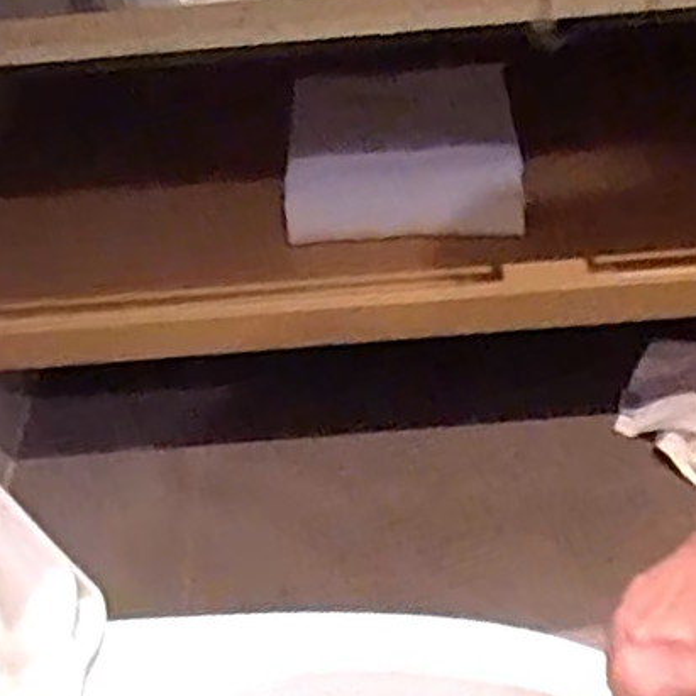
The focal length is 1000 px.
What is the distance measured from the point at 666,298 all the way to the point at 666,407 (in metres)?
0.22

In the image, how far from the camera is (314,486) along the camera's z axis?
1.29 m

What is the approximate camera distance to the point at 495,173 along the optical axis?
1162 mm

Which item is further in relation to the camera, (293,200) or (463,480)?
(463,480)

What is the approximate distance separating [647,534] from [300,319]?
1.749 feet

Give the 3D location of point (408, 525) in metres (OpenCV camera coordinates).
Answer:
(0.077, 0.221, 1.268)

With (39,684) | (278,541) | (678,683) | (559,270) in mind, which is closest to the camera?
(678,683)

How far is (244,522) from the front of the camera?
1.27 meters

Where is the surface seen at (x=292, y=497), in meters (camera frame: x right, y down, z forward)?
(-0.071, 0.187, 1.282)

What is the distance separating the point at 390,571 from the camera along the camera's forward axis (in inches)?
49.92

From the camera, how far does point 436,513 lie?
1.27 metres

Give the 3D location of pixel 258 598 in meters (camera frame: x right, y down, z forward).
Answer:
(-0.110, 0.307, 1.256)

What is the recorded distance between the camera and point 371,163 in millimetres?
1178

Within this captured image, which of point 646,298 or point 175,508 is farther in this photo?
point 175,508

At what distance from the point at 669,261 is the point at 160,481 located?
0.69 meters

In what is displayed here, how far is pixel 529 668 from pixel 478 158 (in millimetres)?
660

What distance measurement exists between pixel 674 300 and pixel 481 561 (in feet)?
1.33

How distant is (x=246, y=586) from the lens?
1.25 metres

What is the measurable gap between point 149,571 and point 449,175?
60.1 cm

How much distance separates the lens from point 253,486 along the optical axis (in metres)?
1.30

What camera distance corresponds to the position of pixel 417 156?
1181mm

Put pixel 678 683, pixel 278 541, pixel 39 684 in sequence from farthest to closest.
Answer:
1. pixel 278 541
2. pixel 39 684
3. pixel 678 683
